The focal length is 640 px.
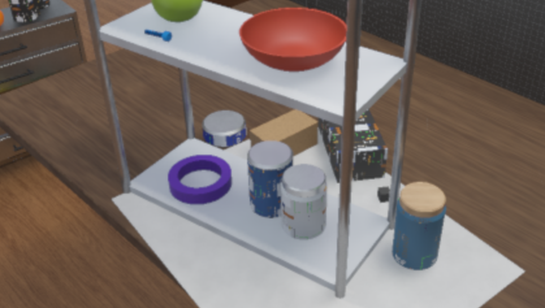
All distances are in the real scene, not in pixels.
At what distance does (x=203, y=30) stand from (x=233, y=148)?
1.108 feet

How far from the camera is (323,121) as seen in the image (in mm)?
1223

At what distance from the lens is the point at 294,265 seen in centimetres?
97.4

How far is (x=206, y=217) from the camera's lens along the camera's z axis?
1.06 metres

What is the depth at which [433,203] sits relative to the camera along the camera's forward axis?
35.84 inches

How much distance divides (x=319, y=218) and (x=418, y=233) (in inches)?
6.18

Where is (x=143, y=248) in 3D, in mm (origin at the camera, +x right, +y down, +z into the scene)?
(-205, 152, 1049)

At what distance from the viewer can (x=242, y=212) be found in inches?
42.21

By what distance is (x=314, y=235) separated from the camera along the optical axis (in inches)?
39.66

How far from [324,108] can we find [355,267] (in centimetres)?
30.4

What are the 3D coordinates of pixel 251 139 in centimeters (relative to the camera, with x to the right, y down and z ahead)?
(-3.8, -2.7, 120.0)

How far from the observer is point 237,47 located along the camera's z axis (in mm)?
906

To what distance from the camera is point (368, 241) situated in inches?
39.72

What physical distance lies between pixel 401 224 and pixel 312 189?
0.14 m
